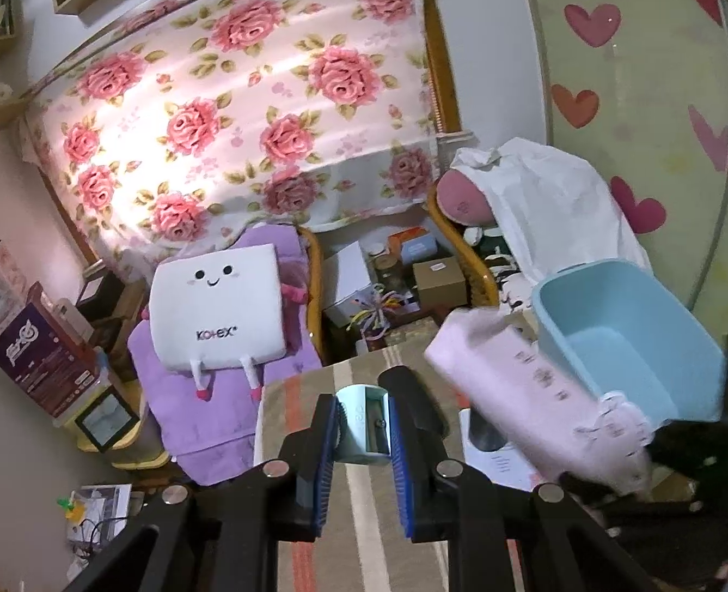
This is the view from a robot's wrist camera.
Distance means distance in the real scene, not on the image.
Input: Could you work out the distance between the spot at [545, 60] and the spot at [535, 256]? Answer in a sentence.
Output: distance from the spot at [545, 60] to the spot at [535, 256] is roughly 0.812m
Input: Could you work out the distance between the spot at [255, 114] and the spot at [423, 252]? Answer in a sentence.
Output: distance from the spot at [255, 114] to the spot at [423, 252] is roughly 0.705m
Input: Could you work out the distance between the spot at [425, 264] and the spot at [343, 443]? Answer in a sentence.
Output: distance from the spot at [425, 264] to the spot at [343, 443] is roughly 0.976m
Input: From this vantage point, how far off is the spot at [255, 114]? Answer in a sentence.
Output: Measured from the camera, the spot at [255, 114] is 0.873m away.
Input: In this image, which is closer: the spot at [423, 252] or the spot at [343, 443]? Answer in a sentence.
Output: Depth-wise, of the spot at [423, 252] and the spot at [343, 443], the nearer is the spot at [343, 443].
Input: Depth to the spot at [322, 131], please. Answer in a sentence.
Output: Relative to the camera, the spot at [322, 131] sits at a depth of 0.946m.
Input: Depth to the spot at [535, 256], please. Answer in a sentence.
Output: The distance from the camera to the spot at [535, 256] is 0.758m.
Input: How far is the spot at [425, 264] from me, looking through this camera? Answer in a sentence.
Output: The spot at [425, 264] appears at a camera distance of 1.048m.
